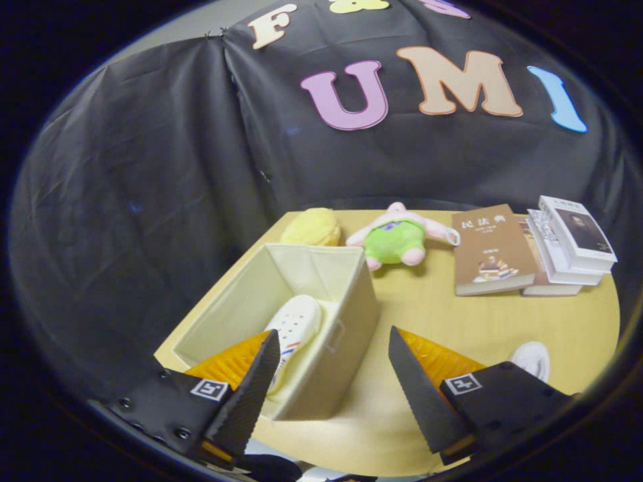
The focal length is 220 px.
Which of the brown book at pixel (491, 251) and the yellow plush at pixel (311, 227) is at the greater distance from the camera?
The yellow plush.
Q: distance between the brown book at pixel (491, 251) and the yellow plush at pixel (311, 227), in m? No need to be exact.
0.43 metres.
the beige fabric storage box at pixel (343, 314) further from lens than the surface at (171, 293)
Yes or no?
No.
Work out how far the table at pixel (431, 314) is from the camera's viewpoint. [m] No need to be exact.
0.34 metres.
